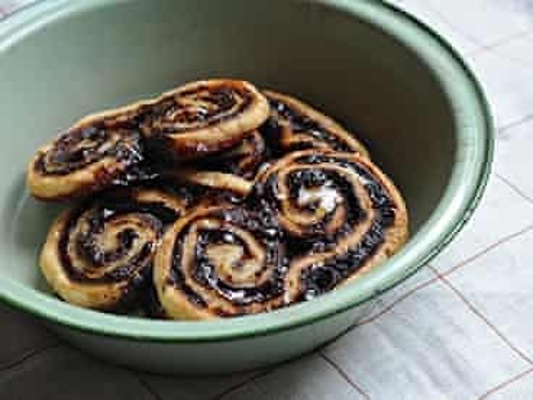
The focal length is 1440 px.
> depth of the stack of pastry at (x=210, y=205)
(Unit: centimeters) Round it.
68 cm
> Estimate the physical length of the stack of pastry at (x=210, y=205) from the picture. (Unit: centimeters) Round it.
18 cm
